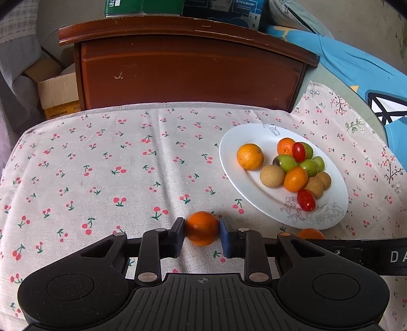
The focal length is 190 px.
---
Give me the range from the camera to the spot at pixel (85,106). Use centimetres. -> 26.3 cm
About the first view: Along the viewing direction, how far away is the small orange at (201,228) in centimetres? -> 13.7 cm
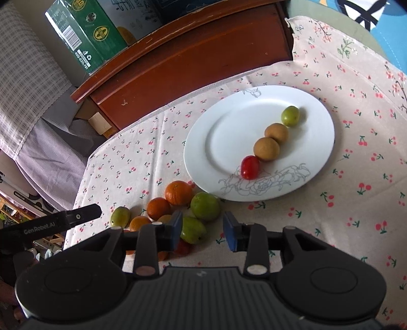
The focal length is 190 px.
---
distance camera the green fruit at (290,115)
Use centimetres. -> 20.7 cm
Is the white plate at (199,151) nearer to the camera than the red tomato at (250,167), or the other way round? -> the red tomato
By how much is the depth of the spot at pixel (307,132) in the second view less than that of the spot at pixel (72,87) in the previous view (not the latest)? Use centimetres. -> 11.2 cm
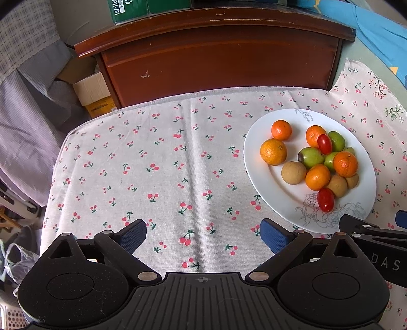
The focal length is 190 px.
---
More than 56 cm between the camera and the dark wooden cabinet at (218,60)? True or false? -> false
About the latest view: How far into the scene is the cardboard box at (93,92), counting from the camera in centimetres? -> 37.9 cm
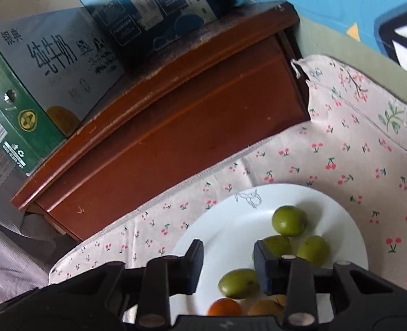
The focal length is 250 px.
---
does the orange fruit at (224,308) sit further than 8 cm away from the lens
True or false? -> true
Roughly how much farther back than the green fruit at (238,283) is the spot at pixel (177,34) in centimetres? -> 24.8 cm
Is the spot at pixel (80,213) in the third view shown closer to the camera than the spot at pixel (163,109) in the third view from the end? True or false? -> true
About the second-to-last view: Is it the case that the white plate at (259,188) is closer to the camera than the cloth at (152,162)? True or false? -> true
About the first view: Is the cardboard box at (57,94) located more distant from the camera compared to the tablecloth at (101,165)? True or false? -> true
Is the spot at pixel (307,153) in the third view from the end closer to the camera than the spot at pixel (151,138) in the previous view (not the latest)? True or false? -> true
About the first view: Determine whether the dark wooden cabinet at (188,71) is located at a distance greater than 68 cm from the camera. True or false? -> false
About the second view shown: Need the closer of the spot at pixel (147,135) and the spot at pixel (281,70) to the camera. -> the spot at pixel (281,70)
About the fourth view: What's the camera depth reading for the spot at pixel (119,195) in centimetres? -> 36.7 cm
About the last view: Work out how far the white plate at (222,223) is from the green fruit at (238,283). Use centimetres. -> 8.9 cm
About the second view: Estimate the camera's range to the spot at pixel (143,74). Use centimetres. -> 32.8 cm
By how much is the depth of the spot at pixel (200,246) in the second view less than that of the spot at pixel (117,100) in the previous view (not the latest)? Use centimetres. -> 12.0 cm
